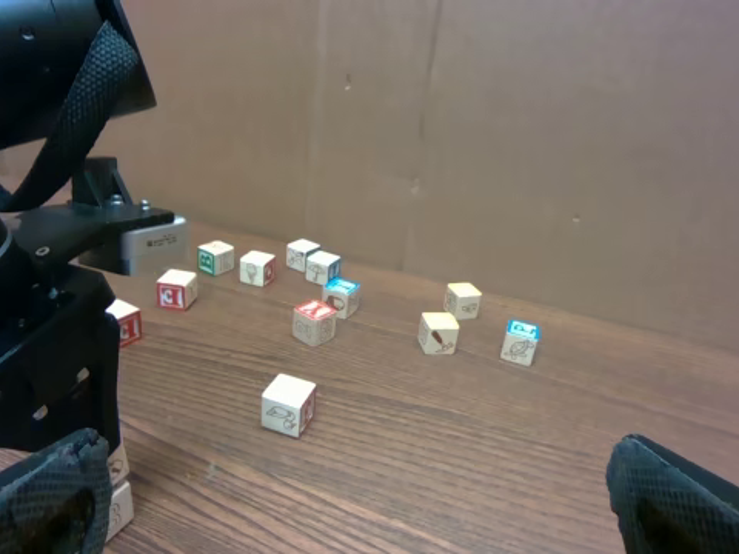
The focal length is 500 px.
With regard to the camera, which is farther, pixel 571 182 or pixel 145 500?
pixel 571 182

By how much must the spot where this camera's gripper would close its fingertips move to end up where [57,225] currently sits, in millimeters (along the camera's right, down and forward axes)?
(-143, -58, 133)

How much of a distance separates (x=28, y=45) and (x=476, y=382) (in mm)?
395

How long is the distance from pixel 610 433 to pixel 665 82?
0.347m

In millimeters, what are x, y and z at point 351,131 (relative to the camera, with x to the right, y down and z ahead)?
(-22, -180, 618)

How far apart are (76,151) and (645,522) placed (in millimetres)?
187

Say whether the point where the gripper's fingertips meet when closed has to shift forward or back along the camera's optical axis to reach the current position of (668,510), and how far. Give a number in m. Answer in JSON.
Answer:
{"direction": "back", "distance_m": 0.018}

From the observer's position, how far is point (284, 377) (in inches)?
14.80

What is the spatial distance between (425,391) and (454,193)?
0.886ft

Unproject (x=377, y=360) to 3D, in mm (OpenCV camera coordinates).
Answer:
(8, 78, 464)

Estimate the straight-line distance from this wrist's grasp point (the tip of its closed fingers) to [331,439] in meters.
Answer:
0.284

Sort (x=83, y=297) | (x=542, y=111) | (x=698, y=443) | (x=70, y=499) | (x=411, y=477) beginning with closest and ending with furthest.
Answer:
(x=70, y=499) → (x=83, y=297) → (x=411, y=477) → (x=698, y=443) → (x=542, y=111)

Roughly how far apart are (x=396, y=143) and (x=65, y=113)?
0.476 meters

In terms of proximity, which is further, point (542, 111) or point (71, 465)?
point (542, 111)

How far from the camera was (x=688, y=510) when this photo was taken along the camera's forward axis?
7.2 cm

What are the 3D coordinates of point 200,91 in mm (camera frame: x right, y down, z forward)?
(-231, -255, 683)

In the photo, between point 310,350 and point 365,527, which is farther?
point 310,350

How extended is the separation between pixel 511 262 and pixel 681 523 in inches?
21.69

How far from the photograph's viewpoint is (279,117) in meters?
0.649

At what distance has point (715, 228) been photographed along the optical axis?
1.709 ft

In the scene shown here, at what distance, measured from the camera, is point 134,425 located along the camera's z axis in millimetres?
355

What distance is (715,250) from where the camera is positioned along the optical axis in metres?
0.528

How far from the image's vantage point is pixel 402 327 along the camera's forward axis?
52.7cm

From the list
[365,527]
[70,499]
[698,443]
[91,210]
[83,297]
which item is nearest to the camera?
[70,499]

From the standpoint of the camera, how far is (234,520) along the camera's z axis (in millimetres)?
294

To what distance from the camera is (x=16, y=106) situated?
150mm

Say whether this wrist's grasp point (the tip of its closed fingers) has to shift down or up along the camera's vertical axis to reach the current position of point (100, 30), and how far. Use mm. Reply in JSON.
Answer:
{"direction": "up", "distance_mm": 109}
